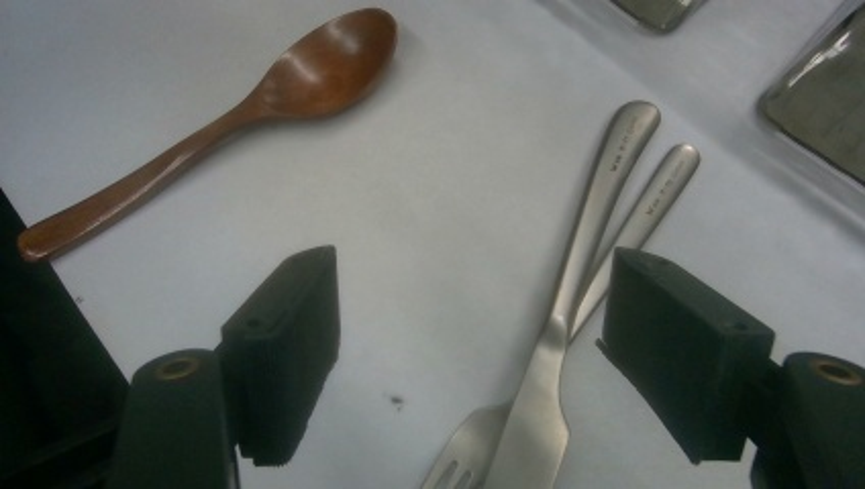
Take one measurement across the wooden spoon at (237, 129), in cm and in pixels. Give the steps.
Physical size ≈ 17.7 cm
Opposite edges: (42, 260), (395, 25)
Size in pixels = √((395 − 42)² + (260 − 25)²) = 424 px
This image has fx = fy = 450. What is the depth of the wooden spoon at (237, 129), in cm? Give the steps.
Depth = focal length × physical size ÷ size in pixels = 450 × 17.7 ÷ 424 = 18.8 cm
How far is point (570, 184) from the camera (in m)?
0.185
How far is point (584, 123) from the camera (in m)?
0.193
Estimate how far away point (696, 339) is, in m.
0.069
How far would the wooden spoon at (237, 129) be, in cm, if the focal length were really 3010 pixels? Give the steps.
Depth = focal length × physical size ÷ size in pixels = 3010 × 17.7 ÷ 424 = 125.7 cm
